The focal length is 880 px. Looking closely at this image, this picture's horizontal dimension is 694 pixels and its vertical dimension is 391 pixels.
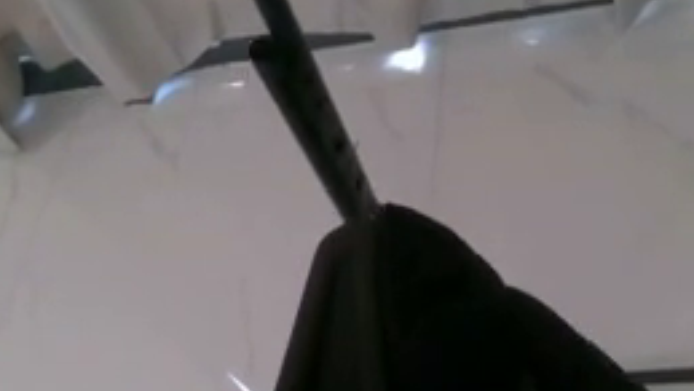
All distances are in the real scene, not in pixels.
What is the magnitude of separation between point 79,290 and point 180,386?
1.048ft

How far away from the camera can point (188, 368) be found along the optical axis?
1.389 m

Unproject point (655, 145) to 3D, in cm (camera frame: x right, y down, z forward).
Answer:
(47.3, -7.3, 136.8)

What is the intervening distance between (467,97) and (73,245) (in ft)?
2.553

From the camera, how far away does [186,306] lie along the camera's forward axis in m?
1.464

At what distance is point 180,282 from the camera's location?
1499mm

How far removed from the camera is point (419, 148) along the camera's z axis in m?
1.510

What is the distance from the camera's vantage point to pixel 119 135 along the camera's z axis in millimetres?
1770

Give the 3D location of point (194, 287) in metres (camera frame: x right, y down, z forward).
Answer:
(-0.262, 0.161, 1.483)

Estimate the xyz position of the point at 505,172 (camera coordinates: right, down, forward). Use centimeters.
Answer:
(25.4, -3.3, 142.6)

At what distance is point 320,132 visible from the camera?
67.9 cm

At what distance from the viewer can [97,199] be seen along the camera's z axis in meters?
1.682

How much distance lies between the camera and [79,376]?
1448mm

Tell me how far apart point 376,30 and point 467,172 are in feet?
1.117

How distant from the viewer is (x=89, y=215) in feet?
5.466

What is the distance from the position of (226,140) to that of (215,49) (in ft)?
0.729
